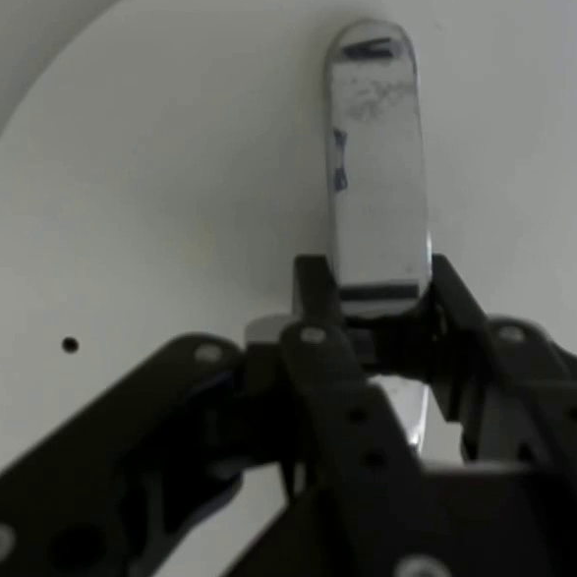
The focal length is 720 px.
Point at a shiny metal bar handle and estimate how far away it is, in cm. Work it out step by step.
Pixel: (377, 163)
Edge pixels: (375, 20), (381, 313)
Span in pixels = √((381 - 375)² + (313 - 20)²) = 293 px
True span ≈ 6.9 cm
Depth = focal length · true span / span in pixels = 720 · 6.9 / 293 = 17.0 cm
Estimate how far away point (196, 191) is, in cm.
18.5
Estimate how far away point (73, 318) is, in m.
0.189
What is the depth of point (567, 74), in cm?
17.9
